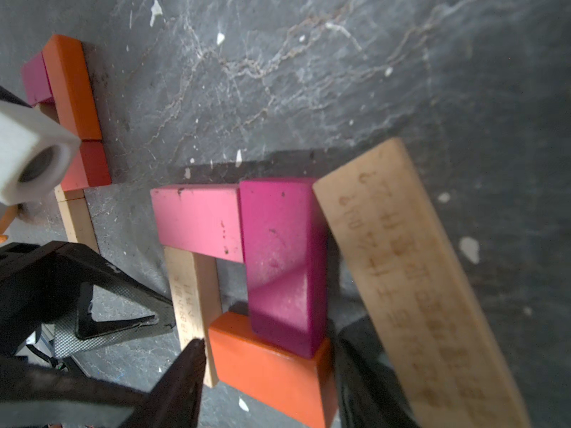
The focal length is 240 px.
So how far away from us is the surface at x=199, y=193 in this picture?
Around 10.0 cm.
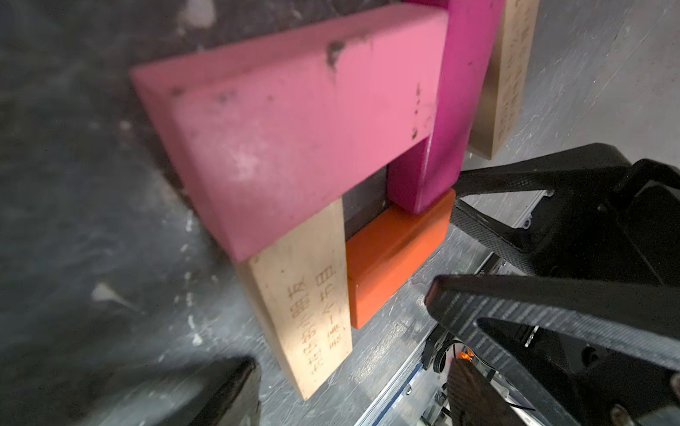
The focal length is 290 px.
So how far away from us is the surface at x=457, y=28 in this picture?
Around 6.8 cm.
